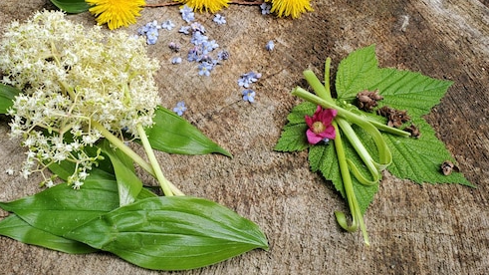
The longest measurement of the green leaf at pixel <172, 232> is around 108 mm.
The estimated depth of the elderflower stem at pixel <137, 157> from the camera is 438 mm.
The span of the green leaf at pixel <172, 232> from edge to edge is 39 mm.
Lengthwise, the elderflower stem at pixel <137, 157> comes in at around 67 mm.
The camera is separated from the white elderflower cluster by 447 mm.
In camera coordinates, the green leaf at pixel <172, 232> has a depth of 407 mm.
